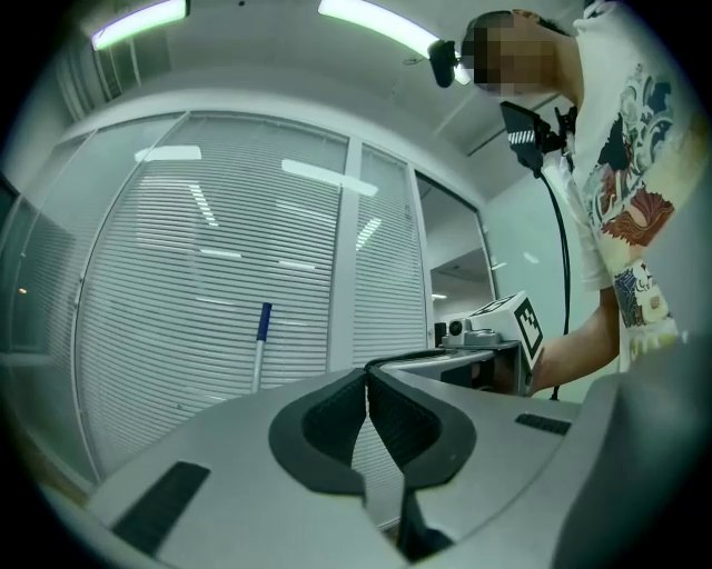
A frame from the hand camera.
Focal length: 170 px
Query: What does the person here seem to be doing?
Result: They seem to be operating or demonstrating with hand-held gripper devices in an office-like room.
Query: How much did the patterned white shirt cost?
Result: Can't tell from the photo.
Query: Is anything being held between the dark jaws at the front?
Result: Nothing that can be seen.
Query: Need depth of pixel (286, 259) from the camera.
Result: 62.0 cm
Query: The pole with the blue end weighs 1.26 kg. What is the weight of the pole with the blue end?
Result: The pole with the blue end weighs 1.26 kg.
